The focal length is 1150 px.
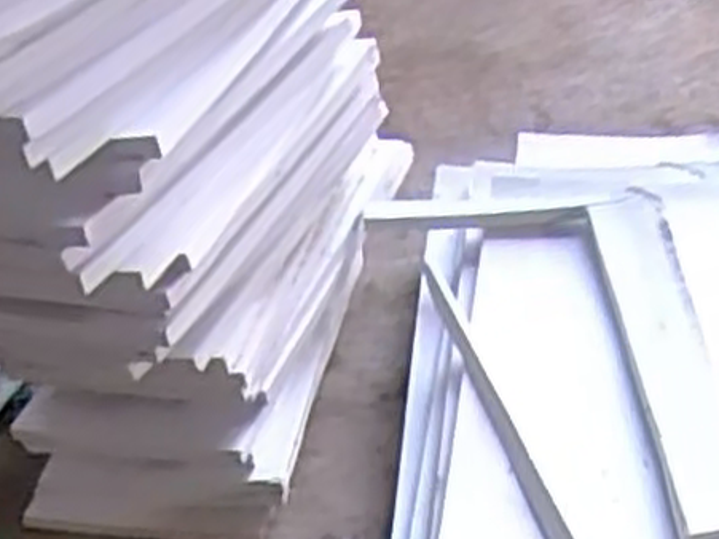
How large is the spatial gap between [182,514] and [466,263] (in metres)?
0.250

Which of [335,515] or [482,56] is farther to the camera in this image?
[482,56]

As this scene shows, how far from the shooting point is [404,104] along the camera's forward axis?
1145mm

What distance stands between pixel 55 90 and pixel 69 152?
0.099 feet

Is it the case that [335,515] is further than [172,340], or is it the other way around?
[335,515]

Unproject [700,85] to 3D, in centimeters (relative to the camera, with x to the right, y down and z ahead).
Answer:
(32.2, -17.4, 106.9)

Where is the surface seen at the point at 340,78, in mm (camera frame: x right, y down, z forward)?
(-12, -123, 740)

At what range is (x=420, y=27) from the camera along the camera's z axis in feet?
3.979

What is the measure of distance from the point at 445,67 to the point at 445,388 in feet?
1.885

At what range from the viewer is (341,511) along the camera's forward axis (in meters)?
0.695

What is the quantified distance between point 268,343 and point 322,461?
0.094 m

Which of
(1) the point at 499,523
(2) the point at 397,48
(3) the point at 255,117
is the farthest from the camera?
(2) the point at 397,48

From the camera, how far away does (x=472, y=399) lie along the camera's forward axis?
2.108 ft

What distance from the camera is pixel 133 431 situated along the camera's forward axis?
0.702 m

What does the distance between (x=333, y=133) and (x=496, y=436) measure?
0.790 feet

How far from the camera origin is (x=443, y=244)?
784 mm

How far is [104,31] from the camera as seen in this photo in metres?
0.519

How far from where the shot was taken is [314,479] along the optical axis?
0.734 meters

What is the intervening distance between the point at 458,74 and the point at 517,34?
103mm

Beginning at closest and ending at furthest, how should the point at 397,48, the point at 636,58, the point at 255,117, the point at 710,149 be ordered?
1. the point at 255,117
2. the point at 710,149
3. the point at 636,58
4. the point at 397,48

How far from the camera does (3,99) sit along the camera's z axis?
482mm

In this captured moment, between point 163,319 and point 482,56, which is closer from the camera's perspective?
point 163,319

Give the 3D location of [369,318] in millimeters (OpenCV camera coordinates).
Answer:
(7, 36, 846)
